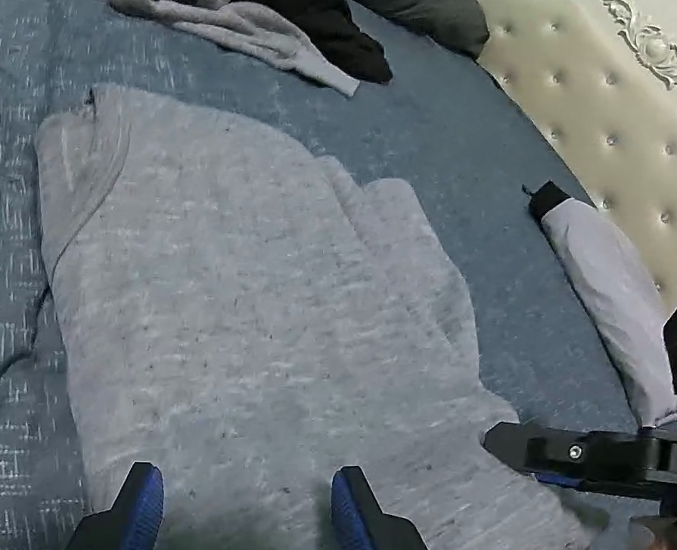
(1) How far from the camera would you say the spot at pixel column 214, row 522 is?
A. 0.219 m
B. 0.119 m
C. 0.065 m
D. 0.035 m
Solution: B. 0.119 m
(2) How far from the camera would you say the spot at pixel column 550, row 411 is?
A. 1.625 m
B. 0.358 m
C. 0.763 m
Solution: B. 0.358 m
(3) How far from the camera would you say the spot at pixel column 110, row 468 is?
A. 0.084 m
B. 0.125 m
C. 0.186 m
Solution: B. 0.125 m
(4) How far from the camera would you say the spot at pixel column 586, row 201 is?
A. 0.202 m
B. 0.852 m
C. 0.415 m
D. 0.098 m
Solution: B. 0.852 m
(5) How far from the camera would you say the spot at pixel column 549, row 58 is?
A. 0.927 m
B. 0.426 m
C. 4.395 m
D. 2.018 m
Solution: A. 0.927 m
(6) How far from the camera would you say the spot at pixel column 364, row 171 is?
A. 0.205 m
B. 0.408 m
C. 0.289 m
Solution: B. 0.408 m
